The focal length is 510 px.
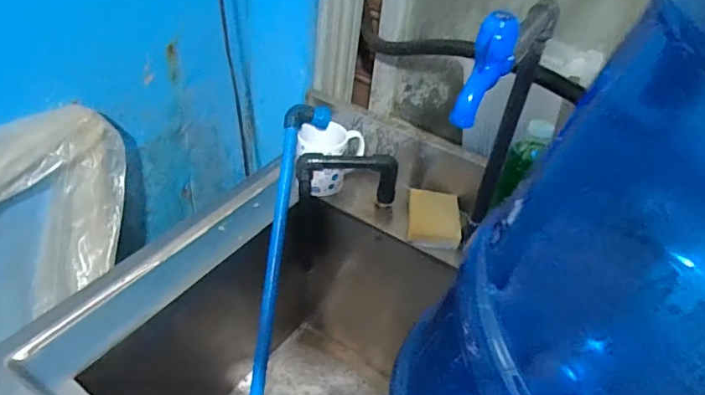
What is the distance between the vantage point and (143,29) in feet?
2.443

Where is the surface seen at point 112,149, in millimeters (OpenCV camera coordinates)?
(-349, -70, 739)

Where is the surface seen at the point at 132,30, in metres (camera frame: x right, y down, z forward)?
(-0.316, -0.240, 0.734)

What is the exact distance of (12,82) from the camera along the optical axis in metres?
0.647

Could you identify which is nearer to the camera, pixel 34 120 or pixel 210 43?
pixel 34 120

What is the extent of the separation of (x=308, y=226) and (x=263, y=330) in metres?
0.183

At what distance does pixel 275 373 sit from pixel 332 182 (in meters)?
0.385

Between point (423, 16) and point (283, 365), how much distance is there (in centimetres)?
67.0

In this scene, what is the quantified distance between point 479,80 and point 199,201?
0.738 meters

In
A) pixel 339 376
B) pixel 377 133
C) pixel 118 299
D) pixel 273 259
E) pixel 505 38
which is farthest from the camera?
pixel 339 376

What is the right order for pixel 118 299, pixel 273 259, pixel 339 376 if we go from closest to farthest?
1. pixel 118 299
2. pixel 273 259
3. pixel 339 376

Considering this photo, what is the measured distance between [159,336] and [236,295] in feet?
0.589

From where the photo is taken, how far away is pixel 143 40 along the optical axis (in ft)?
2.463

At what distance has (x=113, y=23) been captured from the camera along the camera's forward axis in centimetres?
71.0

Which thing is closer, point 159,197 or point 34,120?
point 34,120

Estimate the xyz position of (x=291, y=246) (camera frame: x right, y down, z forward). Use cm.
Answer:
(-10.4, 8.3, 86.6)

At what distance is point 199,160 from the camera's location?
95.8 cm

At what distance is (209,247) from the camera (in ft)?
2.384

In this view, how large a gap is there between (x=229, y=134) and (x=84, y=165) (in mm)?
322

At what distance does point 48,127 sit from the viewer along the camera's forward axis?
66.4cm

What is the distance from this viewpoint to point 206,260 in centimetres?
71.3

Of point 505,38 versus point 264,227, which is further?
point 264,227

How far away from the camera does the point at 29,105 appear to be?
67.2 centimetres
